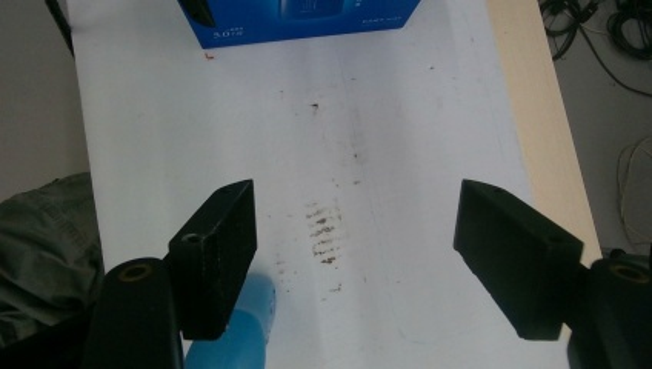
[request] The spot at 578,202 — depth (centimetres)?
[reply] 43.3
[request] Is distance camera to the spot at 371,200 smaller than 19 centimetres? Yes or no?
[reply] no
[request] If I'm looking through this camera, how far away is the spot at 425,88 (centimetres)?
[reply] 41.1
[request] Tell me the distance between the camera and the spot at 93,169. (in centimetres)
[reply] 36.6
